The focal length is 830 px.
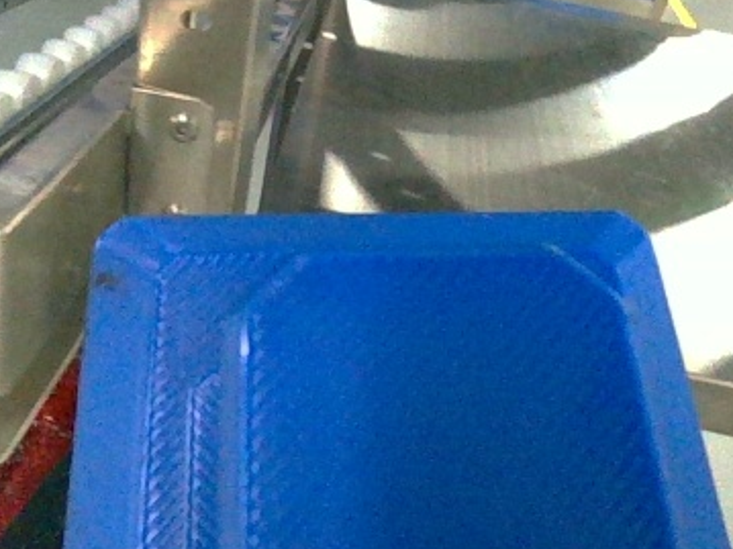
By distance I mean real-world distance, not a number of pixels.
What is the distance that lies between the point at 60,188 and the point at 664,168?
52.6 cm

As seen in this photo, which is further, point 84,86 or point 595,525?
point 84,86

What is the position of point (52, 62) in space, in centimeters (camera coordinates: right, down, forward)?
(-18.3, -12.4, 46.2)

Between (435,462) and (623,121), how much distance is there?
0.722 meters

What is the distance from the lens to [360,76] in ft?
2.348

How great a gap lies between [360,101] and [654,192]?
0.236 m

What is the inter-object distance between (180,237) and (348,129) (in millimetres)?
575

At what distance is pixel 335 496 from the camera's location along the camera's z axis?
0.063 meters

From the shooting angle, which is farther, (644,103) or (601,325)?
(644,103)

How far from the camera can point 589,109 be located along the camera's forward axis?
745 mm

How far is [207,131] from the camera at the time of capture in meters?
0.356

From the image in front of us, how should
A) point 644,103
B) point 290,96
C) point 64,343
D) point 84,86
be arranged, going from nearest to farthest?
point 64,343
point 84,86
point 290,96
point 644,103

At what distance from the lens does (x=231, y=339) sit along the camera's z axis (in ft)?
0.205

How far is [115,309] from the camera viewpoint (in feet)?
0.204

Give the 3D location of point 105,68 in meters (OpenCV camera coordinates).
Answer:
(-0.171, -0.136, 0.523)

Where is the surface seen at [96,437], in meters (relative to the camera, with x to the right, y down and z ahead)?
(-0.020, 0.012, 0.061)

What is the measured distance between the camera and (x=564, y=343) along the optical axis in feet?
0.217

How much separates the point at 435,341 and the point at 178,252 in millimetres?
21

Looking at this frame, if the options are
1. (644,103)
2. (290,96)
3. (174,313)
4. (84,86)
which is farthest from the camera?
(644,103)

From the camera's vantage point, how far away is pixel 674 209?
62.6cm

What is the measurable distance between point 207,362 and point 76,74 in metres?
0.470

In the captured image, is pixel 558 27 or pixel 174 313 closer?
pixel 174 313

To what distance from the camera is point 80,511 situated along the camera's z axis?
6.1 cm
